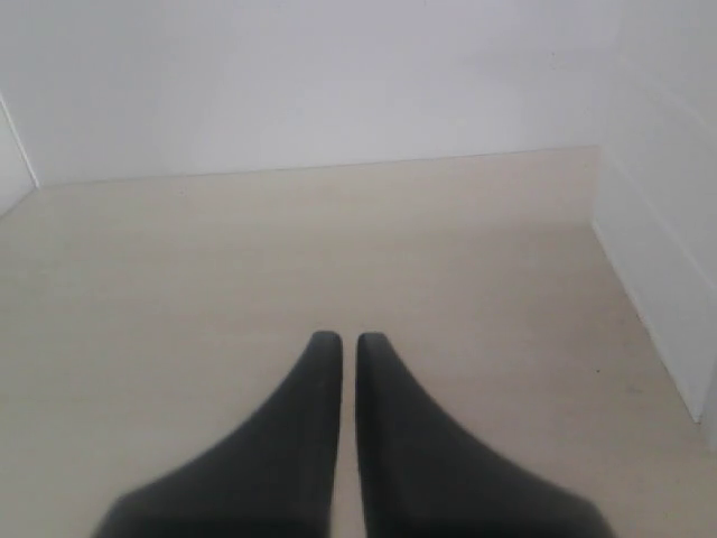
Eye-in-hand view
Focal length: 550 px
What's the depth of pixel (375, 193) in this frame (cm)? Return JSON.
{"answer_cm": 61.3}
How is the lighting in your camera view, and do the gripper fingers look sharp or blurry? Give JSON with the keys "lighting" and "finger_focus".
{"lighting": "soft and fairly even", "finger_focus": "blurry"}
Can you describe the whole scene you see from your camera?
I see a plain, beige flat surface bordered by white upright panels at the back and sides. Two dark gripper fingers reach in from the bottom of the view, close together at their tips. No loose objects are visible on the surface.
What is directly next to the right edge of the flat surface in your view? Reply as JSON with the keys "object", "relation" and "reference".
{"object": "white upright panel", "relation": "next to", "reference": "right edge of the flat surface"}
Measured from the camera, is pixel (271, 381) farther than the white wall at pixel (337, 79)? Return JSON.
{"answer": false}
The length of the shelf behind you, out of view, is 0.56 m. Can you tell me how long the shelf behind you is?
The shelf behind me is 0.56 m long.
